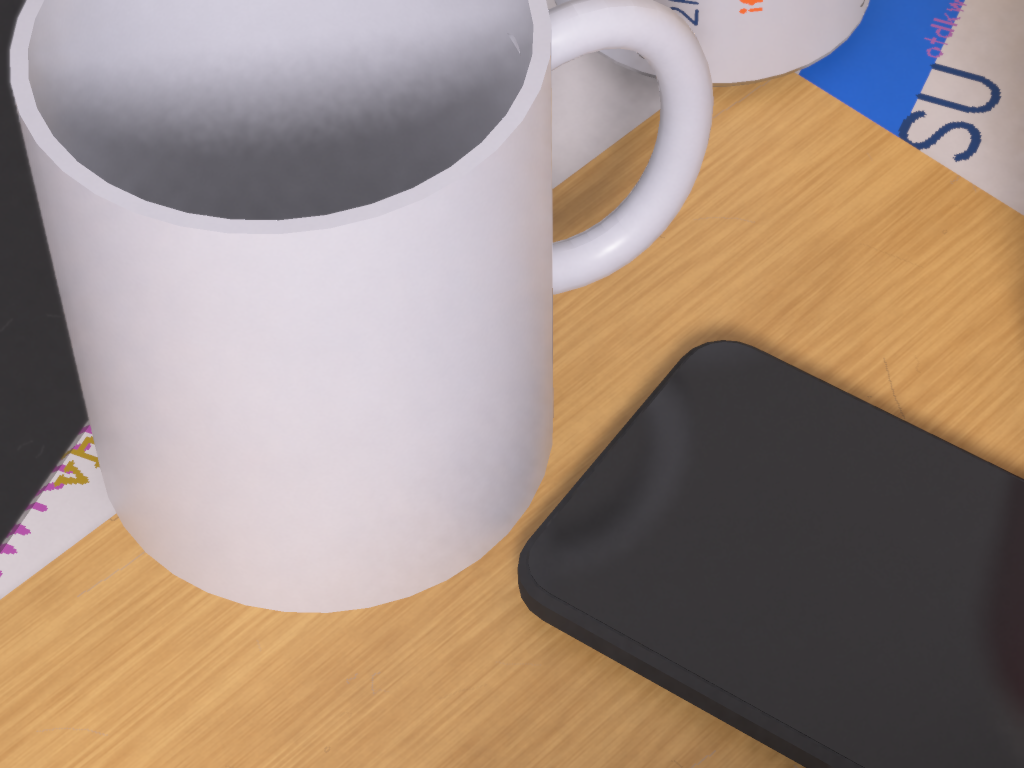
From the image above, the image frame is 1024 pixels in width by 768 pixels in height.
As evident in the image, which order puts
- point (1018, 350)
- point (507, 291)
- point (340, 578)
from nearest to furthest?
point (507, 291) → point (340, 578) → point (1018, 350)

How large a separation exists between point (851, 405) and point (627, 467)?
47 mm

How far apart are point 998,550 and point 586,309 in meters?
0.102

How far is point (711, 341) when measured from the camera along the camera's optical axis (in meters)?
0.509

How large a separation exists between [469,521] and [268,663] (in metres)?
0.045

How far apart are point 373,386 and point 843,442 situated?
0.351 ft

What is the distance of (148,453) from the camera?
1.462 ft

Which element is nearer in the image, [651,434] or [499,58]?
[499,58]

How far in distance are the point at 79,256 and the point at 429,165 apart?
0.098 metres

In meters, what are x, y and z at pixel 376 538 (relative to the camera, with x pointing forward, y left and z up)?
(0.453, 0.025, -0.028)

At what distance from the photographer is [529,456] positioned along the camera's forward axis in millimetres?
472

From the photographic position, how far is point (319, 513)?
0.444 m

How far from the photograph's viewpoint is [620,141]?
54.7 centimetres

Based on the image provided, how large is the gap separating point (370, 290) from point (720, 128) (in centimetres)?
16.7

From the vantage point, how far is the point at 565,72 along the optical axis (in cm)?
56.2

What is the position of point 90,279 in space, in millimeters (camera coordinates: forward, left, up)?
(416, 70, 17)

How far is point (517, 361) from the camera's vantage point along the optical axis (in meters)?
0.446

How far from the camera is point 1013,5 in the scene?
0.574 m

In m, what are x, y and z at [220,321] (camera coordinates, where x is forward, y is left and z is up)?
(0.406, 0.047, 0.010)

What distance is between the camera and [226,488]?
44.1 centimetres

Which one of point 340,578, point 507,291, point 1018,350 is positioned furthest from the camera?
point 1018,350
